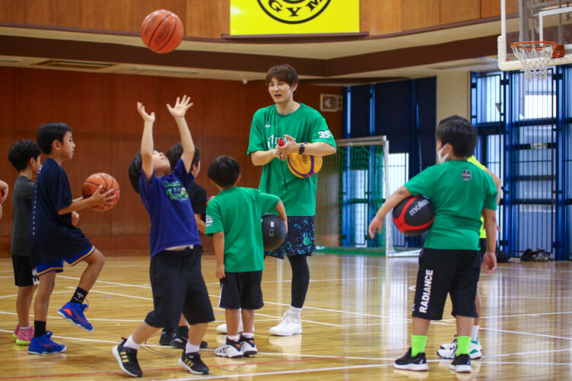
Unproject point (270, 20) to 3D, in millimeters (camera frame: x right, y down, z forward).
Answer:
(-255, -2791, 11992)

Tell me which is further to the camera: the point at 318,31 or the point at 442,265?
the point at 318,31

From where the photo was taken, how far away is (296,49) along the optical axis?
12977mm

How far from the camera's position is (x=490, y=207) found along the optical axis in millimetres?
4129

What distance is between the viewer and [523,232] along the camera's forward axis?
13.5 m

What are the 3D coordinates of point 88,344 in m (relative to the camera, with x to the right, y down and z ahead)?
(-1.27, 0.99, 4.71)

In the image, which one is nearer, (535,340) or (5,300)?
(535,340)

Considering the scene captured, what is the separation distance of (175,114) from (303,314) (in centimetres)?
291

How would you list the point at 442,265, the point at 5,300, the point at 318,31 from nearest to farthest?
the point at 442,265
the point at 5,300
the point at 318,31

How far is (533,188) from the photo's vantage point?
13.4m

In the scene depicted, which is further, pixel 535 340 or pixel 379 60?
pixel 379 60

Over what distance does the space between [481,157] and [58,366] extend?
11370 millimetres

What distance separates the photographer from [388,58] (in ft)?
43.7

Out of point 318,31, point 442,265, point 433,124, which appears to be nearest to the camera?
point 442,265

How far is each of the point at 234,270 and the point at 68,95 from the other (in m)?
10.7

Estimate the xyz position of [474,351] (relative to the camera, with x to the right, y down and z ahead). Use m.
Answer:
(1.11, 0.95, 4.33)

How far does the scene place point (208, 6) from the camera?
474 inches

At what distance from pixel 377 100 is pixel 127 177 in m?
5.53

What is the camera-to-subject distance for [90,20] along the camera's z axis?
11.5 meters

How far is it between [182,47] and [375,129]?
4.87 metres

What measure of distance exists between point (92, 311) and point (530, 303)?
4.12m

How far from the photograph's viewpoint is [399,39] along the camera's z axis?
12125 mm

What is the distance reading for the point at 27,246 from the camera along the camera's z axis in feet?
15.7
